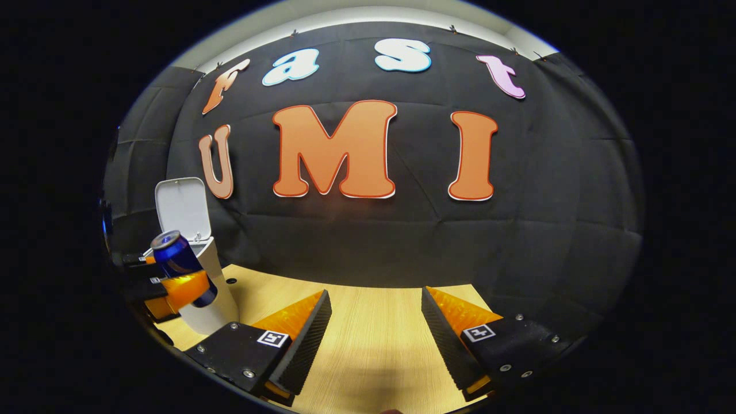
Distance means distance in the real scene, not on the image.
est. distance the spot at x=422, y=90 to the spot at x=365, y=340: 77 cm
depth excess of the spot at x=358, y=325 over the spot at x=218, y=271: 8 cm
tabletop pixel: x=374, y=345
